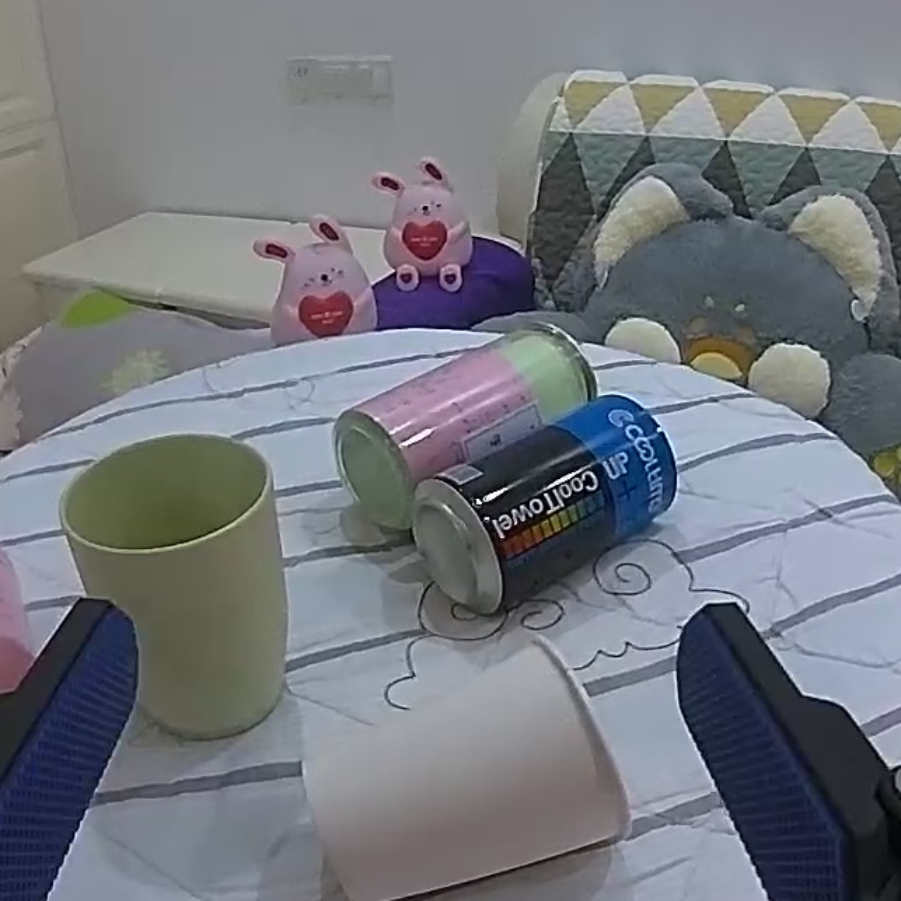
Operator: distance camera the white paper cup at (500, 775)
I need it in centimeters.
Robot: 22.7 centimeters
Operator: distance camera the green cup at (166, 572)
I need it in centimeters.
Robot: 27.0 centimeters
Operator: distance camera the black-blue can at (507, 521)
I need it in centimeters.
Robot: 34.3 centimeters
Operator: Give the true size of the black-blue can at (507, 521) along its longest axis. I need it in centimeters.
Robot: 12.3 centimeters
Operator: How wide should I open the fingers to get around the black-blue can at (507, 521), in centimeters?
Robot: 6.0 centimeters
